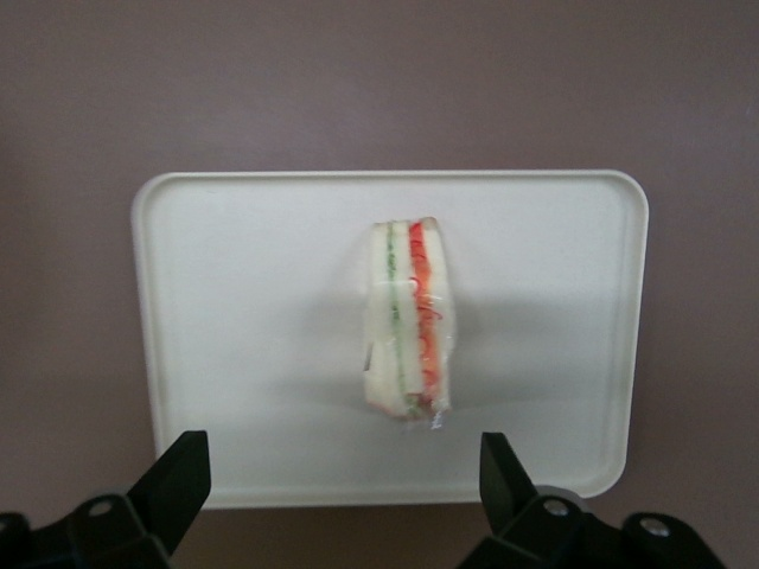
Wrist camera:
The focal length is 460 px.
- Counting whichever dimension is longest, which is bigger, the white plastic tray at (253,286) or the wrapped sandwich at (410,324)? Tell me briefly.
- Looks like the white plastic tray.
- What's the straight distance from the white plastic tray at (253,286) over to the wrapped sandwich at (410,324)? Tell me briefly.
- Around 123 mm.
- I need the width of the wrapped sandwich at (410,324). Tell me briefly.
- Somewhere near 62 mm.
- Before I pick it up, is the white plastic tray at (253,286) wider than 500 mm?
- nope
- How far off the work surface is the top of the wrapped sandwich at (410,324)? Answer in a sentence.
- Its top is 44 mm up.
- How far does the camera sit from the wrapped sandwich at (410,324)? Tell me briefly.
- Somewhere near 318 mm.
